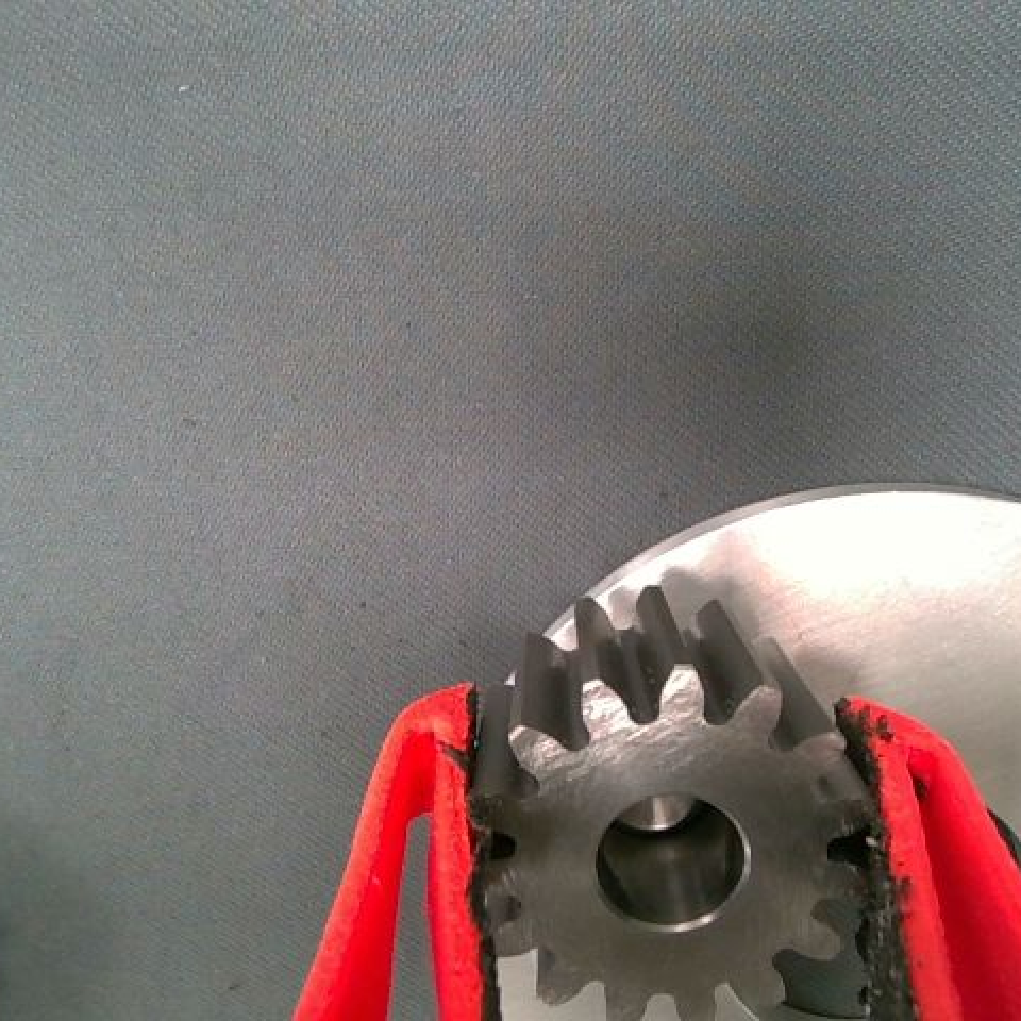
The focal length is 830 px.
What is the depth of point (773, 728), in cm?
7.9
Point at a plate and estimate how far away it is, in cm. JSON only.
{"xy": [939, 620], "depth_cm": 12.5}
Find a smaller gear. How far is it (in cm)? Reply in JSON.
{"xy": [673, 849], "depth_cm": 8.9}
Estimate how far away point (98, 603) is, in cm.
13.4
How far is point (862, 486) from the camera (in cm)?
12.5
